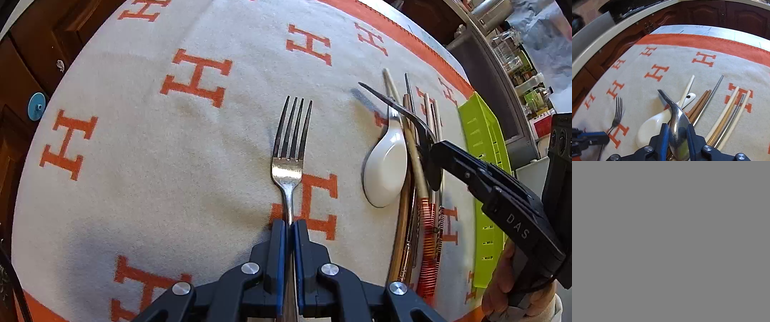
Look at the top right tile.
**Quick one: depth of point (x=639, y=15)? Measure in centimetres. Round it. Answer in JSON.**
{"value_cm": 49}

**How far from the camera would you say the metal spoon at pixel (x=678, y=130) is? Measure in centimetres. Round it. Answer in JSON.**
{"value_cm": 12}

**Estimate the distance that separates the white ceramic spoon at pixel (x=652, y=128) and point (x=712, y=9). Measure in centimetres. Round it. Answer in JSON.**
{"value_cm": 87}

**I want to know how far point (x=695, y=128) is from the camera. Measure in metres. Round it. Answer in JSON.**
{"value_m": 0.14}

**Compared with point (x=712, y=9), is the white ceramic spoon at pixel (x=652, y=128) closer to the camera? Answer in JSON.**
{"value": true}

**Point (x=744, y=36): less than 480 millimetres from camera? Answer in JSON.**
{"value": true}

